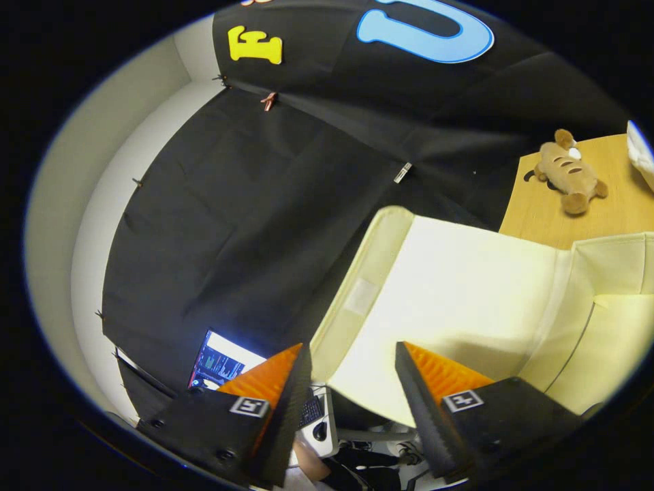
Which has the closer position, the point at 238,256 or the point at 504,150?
the point at 504,150

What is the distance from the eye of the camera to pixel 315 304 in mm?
813

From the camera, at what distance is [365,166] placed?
2.755 ft

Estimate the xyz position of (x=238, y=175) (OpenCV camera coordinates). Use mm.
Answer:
(-395, -353, 892)

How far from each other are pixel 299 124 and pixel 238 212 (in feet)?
1.763

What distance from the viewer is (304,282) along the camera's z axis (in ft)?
2.694

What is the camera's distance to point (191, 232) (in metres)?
0.883

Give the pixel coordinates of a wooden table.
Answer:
(620, 204)

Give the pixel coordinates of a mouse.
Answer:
(320, 429)

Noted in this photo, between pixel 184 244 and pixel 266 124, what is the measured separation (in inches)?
29.49

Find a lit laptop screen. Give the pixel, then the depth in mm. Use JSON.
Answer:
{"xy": [220, 361], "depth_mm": 648}

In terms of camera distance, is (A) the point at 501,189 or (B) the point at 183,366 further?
(B) the point at 183,366

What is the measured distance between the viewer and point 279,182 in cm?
86.7

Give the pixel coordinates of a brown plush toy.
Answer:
(568, 171)

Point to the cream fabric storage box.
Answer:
[620,341]

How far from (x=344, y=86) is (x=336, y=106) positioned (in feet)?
0.510

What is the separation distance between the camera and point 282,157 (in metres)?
0.878

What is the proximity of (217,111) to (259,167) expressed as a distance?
2.083ft

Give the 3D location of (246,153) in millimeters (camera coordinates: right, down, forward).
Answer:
(-381, -486, 904)

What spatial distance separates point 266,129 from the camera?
91.3 centimetres

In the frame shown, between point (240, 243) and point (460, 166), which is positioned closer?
point (460, 166)

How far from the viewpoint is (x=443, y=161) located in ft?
2.321
